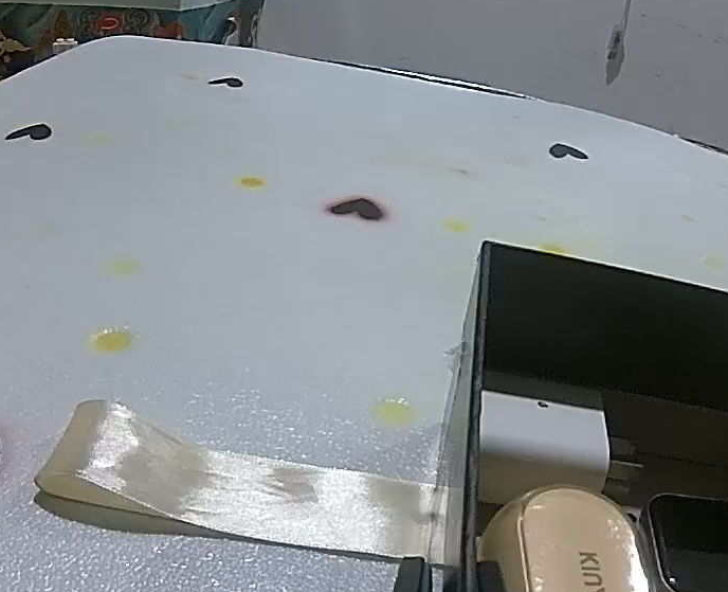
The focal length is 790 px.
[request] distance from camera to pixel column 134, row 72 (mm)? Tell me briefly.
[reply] Pixel column 134, row 72 has a depth from the camera of 587mm.
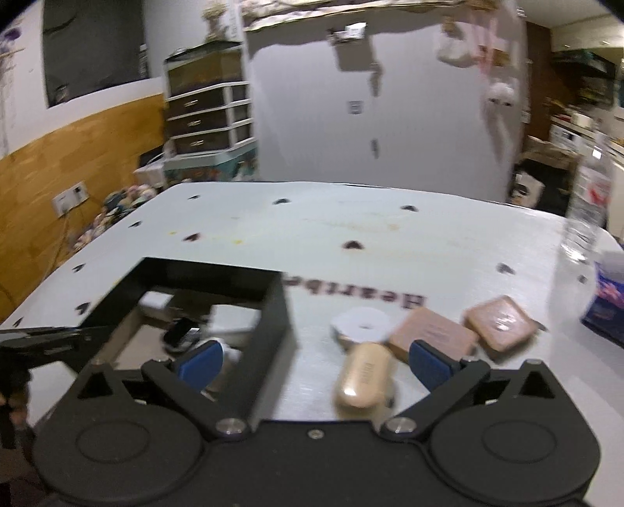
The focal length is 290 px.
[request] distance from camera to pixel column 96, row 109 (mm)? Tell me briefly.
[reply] Pixel column 96, row 109 has a depth from the camera of 868mm.
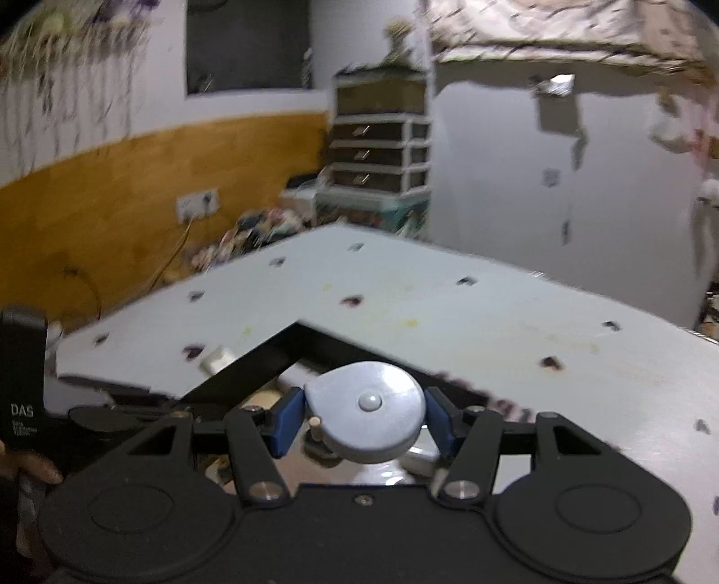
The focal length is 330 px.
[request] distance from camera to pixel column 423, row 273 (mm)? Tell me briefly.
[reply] Pixel column 423, row 273 has a depth from the camera of 584mm.
